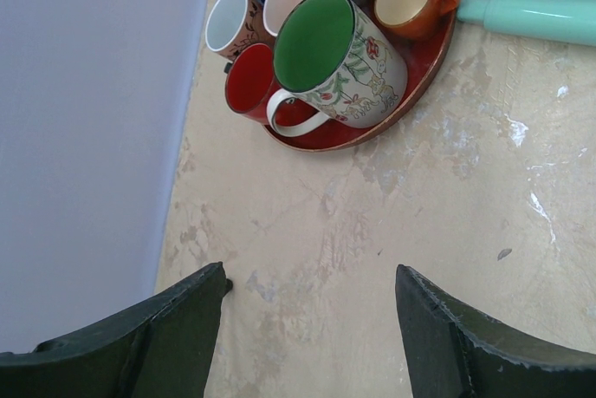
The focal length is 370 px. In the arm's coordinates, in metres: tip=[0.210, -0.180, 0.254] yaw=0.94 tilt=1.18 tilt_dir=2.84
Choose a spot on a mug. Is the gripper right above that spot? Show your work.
Mug: pixel (340, 69)
Spot straight below the gripper: (485, 285)
Error right in the picture: about -0.078 m
Error up in the picture: about 0.190 m
Picture right, in the arm's axes = (cos(yaw), sin(yaw)) = (cos(0.94), sin(0.94)) = (0.590, 0.808)
Picture up, in the arm's axes = (-sin(yaw), cos(yaw)) = (-0.808, 0.590)
Move = error right * picture right + error up * picture up = -0.078 * (0.590, 0.808) + 0.190 * (-0.808, 0.590) = (-0.200, 0.049) m
Goal = tip + move = (0.210, -0.180) + (-0.200, 0.049) = (0.010, -0.131) m
Distance to move = sqrt((-0.200)^2 + 0.049^2) = 0.206 m
Lined up (within 0.02 m)? 0.206 >= 0.02, so no
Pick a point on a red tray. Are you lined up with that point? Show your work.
Red tray: pixel (335, 136)
Spot straight below the gripper: (485, 285)
Error right in the picture: about -0.155 m
Error up in the picture: about 0.179 m
Picture right, in the arm's axes = (cos(yaw), sin(yaw)) = (cos(0.94), sin(0.94)) = (0.590, 0.808)
Picture up, in the arm's axes = (-sin(yaw), cos(yaw)) = (-0.808, 0.590)
Move = error right * picture right + error up * picture up = -0.155 * (0.590, 0.808) + 0.179 * (-0.808, 0.590) = (-0.236, -0.020) m
Goal = tip + move = (0.210, -0.180) + (-0.236, -0.020) = (-0.026, -0.200) m
Distance to move = sqrt((-0.236)^2 + (-0.020)^2) = 0.237 m
Lined up (within 0.02 m)? 0.237 >= 0.02, so no
